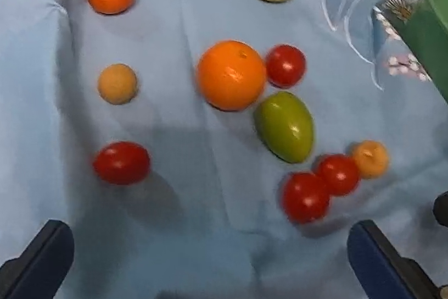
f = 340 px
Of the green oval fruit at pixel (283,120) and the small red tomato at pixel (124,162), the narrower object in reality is the small red tomato.
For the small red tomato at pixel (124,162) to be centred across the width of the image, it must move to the right.
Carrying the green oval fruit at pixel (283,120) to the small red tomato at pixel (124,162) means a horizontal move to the left in the frame.
